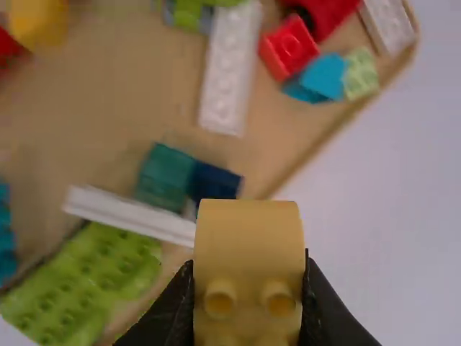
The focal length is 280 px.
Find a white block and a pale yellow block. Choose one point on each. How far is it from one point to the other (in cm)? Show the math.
White block: pixel (233, 48), depth ≈ 19.9 cm
Pale yellow block: pixel (248, 249), depth ≈ 8.1 cm
Difference across the image ≈ 11.2 cm
Depth difference = 19.9 - 8.1 = 11.8 cm
Total distance = √(difference across the image² + depth difference²) = √(11.2² + 11.8²) = 16.3 cm
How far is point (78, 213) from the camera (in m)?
0.158
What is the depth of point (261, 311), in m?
0.079
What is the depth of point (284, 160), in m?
0.230
